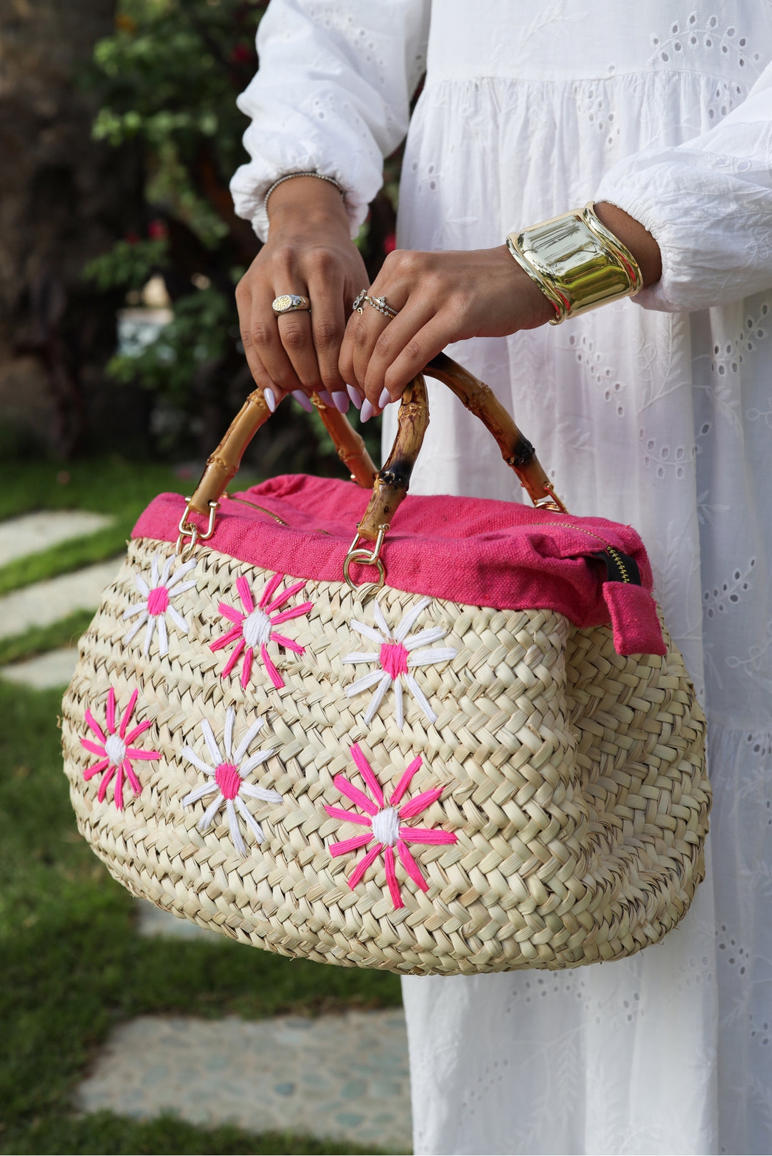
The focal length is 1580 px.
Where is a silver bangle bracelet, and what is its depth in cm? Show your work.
Position in the image: (301, 175)
Opposite edges: (269, 188), (334, 179)
Span in pixels = sqrt((334 - 269)^2 + (188 - 179)^2) = 66 px
Actual span: about 4.3 cm
Distance from the camera = focal length * actual span / span in pixels = 1580 * 4.3 / 66 = 102.9 cm
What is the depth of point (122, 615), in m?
0.984
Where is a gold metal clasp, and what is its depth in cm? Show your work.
Position in the image: (366, 561)
Opposite edges: (360, 596), (379, 526)
Span in pixels = sqrt((379 - 360)^2 + (596 - 526)^2) = 73 px
Actual span: about 4.0 cm
Distance from the camera = focal length * actual span / span in pixels = 1580 * 4.0 / 73 = 86.6 cm
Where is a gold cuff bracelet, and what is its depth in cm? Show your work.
Position in the image: (575, 263)
Opposite edges: (510, 233), (639, 289)
Span in pixels = sqrt((639 - 510)^2 + (289 - 233)^2) = 141 px
Actual span: about 7.9 cm
Distance from the camera = focal length * actual span / span in pixels = 1580 * 7.9 / 141 = 88.5 cm
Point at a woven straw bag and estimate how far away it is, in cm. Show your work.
Position in the image: (392, 720)
Opposite edges: (81, 641), (706, 799)
Span in pixels = sqrt((706 - 81)^2 + (799 - 641)^2) = 645 px
Actual span: about 35.9 cm
Distance from the camera = focal length * actual span / span in pixels = 1580 * 35.9 / 645 = 87.9 cm
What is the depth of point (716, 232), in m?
0.874
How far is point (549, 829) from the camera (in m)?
0.821
